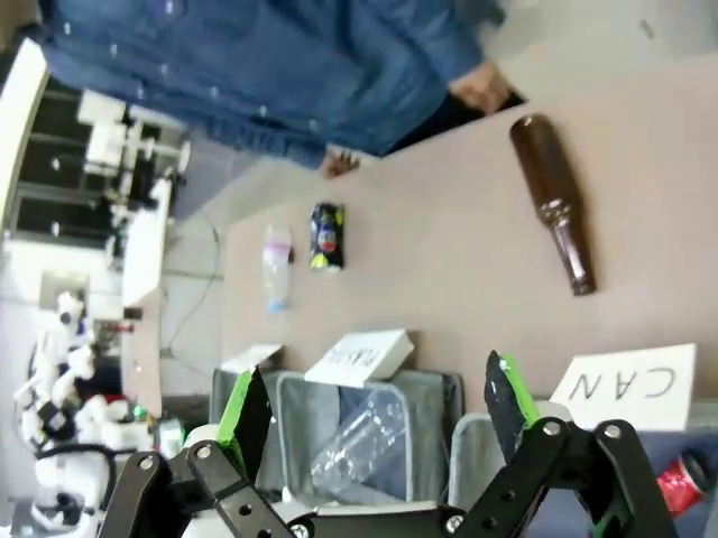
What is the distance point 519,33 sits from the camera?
4.403ft

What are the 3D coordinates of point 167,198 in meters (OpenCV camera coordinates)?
(-0.893, -0.362, 1.747)

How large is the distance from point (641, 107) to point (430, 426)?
41.5cm

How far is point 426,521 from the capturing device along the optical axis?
0.073 metres

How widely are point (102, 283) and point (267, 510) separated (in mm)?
5844

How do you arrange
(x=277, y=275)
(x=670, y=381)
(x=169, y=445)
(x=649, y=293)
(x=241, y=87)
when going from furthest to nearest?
(x=169, y=445) > (x=277, y=275) > (x=241, y=87) > (x=649, y=293) > (x=670, y=381)

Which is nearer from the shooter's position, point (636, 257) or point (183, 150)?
point (636, 257)

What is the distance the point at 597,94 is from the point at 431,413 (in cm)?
40.1

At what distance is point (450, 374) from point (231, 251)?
753mm

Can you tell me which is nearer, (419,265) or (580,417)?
(580,417)

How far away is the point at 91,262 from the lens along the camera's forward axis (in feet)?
15.558

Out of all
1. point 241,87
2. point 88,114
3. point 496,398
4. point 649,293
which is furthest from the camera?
point 88,114

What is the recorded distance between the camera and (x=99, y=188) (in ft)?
16.003

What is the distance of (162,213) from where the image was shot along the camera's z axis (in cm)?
175.3

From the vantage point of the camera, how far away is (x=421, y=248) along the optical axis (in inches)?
21.83

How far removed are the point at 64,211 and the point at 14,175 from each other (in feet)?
3.280

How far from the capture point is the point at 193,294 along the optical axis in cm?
296.1

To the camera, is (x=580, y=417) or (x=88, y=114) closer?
(x=580, y=417)

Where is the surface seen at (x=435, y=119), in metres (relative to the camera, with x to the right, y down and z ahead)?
(0.125, -0.256, 0.626)

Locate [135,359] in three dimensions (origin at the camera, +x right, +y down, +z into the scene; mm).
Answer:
(-1227, 454, 1983)

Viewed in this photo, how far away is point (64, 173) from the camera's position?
4588 millimetres

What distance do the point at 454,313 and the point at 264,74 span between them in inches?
15.86

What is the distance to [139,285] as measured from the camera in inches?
76.94
